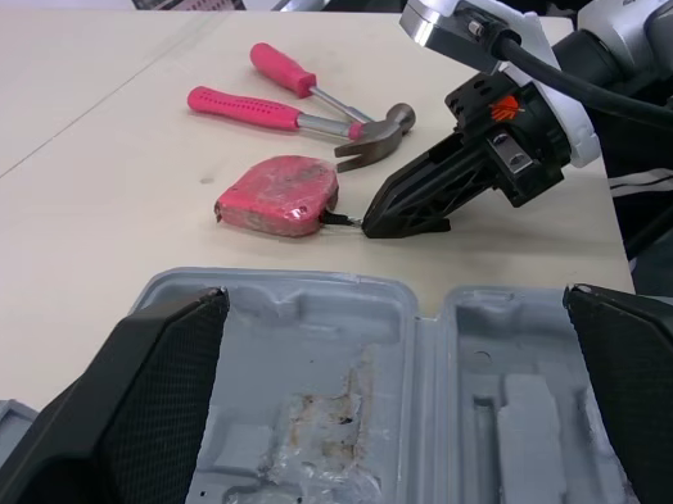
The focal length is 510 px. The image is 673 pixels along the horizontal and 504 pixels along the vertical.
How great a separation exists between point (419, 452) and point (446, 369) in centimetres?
3.2

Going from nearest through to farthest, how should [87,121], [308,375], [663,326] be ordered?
[663,326] → [308,375] → [87,121]

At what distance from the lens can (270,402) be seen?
0.600 ft

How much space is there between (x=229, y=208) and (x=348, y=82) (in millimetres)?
187

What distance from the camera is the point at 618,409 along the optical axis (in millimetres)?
81

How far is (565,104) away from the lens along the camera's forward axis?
0.202 metres

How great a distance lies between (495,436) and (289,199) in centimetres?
16.1

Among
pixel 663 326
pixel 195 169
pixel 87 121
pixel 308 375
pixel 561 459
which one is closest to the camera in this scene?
pixel 663 326

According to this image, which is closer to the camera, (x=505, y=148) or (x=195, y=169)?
(x=505, y=148)

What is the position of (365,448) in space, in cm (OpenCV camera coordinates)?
(0.9, 6.6, 16.7)

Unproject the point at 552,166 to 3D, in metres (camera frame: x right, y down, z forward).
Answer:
(0.095, -0.038, 0.218)

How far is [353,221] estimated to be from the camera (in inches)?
10.73

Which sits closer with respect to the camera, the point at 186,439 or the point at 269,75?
the point at 186,439

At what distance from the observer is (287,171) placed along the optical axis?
0.964 feet

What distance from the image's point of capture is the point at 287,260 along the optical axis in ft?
0.825

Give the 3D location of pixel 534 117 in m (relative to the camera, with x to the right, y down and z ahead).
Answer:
(0.083, -0.057, 0.209)

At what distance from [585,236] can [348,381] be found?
5.64 inches

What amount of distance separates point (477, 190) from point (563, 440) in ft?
0.404

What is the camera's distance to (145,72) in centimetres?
45.7

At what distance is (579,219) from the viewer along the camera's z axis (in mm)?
253

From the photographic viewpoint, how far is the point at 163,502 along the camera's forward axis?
2.81 inches

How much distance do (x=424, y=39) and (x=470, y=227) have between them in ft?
0.319

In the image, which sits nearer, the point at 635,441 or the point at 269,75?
the point at 635,441
